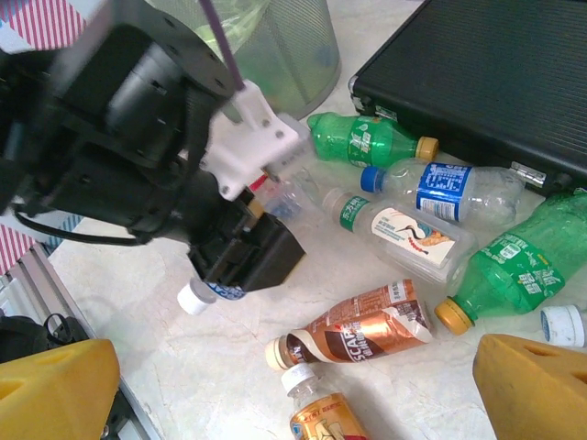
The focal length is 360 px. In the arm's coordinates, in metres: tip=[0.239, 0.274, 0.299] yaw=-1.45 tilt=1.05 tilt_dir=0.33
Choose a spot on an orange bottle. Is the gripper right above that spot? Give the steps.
Orange bottle: at (321, 417)
Spot straight below the gripper: (405, 418)
Gap right in the picture ~ -0.062 m
Gap up in the picture ~ -0.001 m
Picture right, in the arm's axes = (cos(yaw), sin(yaw)) = (cos(-1.45), sin(-1.45)) = (0.121, -0.993)
Picture up, in the arm's axes = (-sin(yaw), cos(yaw)) = (0.993, 0.121)
Move = gap right * picture right + gap up * picture up = -0.062 * (0.121, -0.993) + (-0.001) * (0.993, 0.121) = (-0.008, 0.061) m
New position = tip + move = (0.239, 0.274) + (-0.008, 0.061) = (0.231, 0.335) m
Distance to move = sqrt((-0.008)**2 + 0.061**2) = 0.062 m
Lined up (within 0.02 m)? 0.062 >= 0.02, so no
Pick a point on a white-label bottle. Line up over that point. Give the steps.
White-label bottle: at (404, 229)
Spot straight below the gripper: (405, 418)
Gap right in the picture ~ 0.032 m
Gap up in the picture ~ 0.152 m
Picture right, in the arm's axes = (cos(yaw), sin(yaw)) = (cos(-1.45), sin(-1.45)) = (0.121, -0.993)
Picture up, in the arm's axes = (-sin(yaw), cos(yaw)) = (0.993, 0.121)
Move = gap right * picture right + gap up * picture up = 0.032 * (0.121, -0.993) + 0.152 * (0.993, 0.121) = (0.155, -0.013) m
New position = tip + move = (0.239, 0.274) + (0.155, -0.013) = (0.394, 0.261) m
Distance to move = sqrt(0.155**2 + (-0.013)**2) = 0.156 m
Already lined up (within 0.02 m)? 0.156 >= 0.02, so no
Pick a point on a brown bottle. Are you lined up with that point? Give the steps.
Brown bottle: at (362, 328)
Spot straight below the gripper: (405, 418)
Gap right in the picture ~ -0.019 m
Gap up in the picture ~ 0.067 m
Picture right, in the arm's axes = (cos(yaw), sin(yaw)) = (cos(-1.45), sin(-1.45)) = (0.121, -0.993)
Picture up, in the arm's axes = (-sin(yaw), cos(yaw)) = (0.993, 0.121)
Move = gap right * picture right + gap up * picture up = -0.019 * (0.121, -0.993) + 0.067 * (0.993, 0.121) = (0.064, 0.027) m
New position = tip + move = (0.239, 0.274) + (0.064, 0.027) = (0.303, 0.301) m
Distance to move = sqrt(0.064**2 + 0.027**2) = 0.069 m
Lined up (within 0.02 m)? 0.069 >= 0.02, so no
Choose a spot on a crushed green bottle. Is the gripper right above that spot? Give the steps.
Crushed green bottle: at (523, 261)
Spot straight below the gripper: (405, 418)
Gap right in the picture ~ 0.116 m
Gap up in the picture ~ 0.103 m
Picture right, in the arm's axes = (cos(yaw), sin(yaw)) = (cos(-1.45), sin(-1.45)) = (0.121, -0.993)
Picture up, in the arm's axes = (-sin(yaw), cos(yaw)) = (0.993, 0.121)
Move = gap right * picture right + gap up * picture up = 0.116 * (0.121, -0.993) + 0.103 * (0.993, 0.121) = (0.116, -0.103) m
New position = tip + move = (0.239, 0.274) + (0.116, -0.103) = (0.355, 0.171) m
Distance to move = sqrt(0.116**2 + (-0.103)**2) = 0.155 m
Lined up (within 0.02 m)? 0.155 >= 0.02, so no
